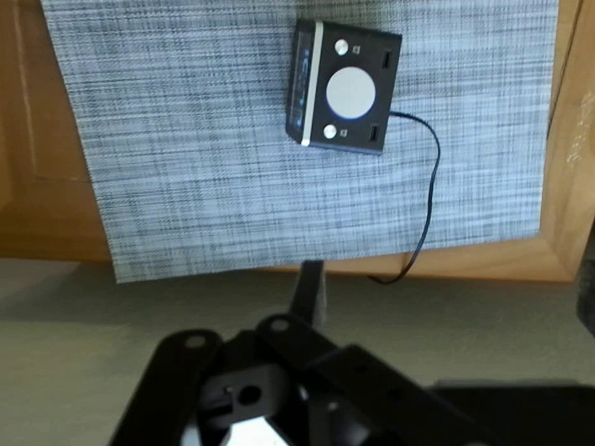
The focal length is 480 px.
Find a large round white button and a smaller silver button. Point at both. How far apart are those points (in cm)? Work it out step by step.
Large round white button: at (351, 93), depth ≈ 38.2 cm
Smaller silver button: at (342, 46), depth ≈ 37.1 cm
Gap in the image plane ≈ 3.4 cm
Depth gap = 38.2 − 37.1 = 1.1 cm
Distance = √(gap in the image plane² + depth gap²) = √(3.4² + 1.1²) = 3.6 cm
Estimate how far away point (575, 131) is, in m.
0.492
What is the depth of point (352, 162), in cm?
47.2
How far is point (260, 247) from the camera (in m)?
0.490
